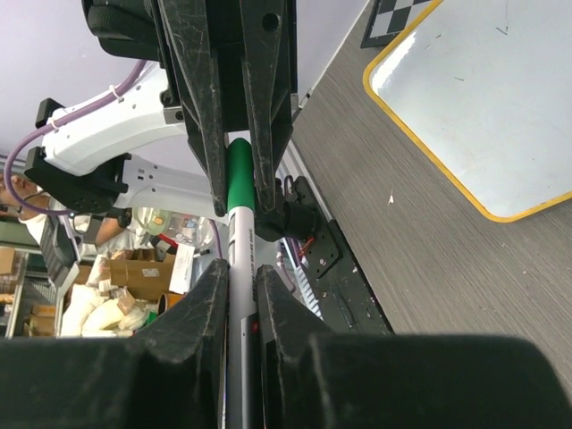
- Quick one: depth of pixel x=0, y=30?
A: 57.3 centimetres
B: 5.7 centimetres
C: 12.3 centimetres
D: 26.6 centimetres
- A
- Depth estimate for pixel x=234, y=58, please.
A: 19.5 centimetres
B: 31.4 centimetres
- A
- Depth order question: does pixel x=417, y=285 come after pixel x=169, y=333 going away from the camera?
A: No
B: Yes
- B
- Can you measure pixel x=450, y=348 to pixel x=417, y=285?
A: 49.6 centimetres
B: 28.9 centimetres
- A
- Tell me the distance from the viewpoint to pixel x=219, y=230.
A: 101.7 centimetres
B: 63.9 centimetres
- A
